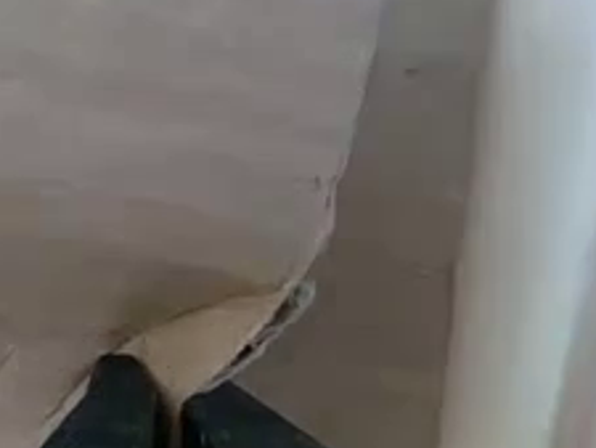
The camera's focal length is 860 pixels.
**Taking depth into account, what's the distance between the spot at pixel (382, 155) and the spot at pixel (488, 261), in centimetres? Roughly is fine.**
3 centimetres

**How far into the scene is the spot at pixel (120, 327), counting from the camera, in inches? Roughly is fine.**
4 inches

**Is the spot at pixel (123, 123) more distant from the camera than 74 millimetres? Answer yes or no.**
yes

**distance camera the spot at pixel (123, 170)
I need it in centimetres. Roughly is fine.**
10 centimetres

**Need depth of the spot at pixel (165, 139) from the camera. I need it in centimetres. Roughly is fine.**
10 centimetres

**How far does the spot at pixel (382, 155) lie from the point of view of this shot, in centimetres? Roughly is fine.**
18 centimetres

